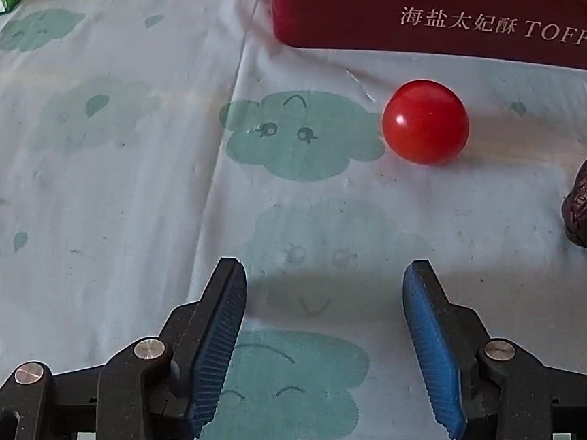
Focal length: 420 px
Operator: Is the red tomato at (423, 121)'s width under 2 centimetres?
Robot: No.
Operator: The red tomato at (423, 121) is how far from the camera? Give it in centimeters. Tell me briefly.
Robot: Roughly 13.7 centimetres.
